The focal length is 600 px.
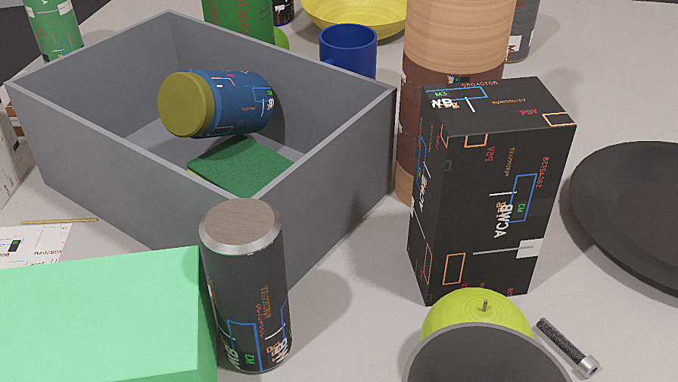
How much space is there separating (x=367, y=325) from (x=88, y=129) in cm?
28.1

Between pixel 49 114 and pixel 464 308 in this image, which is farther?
pixel 49 114

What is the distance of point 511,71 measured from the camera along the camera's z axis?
0.806 m

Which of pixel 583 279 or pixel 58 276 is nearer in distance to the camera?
pixel 58 276

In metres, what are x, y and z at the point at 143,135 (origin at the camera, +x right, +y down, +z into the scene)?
(-0.225, -0.064, 0.690)

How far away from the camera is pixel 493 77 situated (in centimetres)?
50.2

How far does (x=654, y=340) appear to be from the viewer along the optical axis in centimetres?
47.4

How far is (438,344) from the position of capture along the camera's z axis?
345 mm

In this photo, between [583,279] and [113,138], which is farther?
[583,279]

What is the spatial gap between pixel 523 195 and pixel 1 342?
1.170 feet

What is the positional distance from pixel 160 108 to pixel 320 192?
0.181 meters

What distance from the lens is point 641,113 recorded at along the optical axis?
28.59 inches

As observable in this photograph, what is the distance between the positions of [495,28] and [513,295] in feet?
0.721

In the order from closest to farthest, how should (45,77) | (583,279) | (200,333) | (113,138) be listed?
(200,333), (113,138), (583,279), (45,77)

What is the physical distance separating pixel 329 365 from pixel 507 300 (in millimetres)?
142

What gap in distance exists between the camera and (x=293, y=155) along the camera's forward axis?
0.659m

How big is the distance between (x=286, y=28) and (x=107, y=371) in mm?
665

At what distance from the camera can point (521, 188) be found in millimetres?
430

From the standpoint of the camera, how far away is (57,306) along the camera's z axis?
386mm

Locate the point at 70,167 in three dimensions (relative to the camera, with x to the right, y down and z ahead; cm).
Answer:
(-25.1, -2.2, 56.2)

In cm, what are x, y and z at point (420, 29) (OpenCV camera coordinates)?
(6.5, -12.9, 48.2)

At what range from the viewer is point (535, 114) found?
410 millimetres

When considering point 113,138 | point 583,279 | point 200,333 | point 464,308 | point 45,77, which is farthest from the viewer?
point 45,77
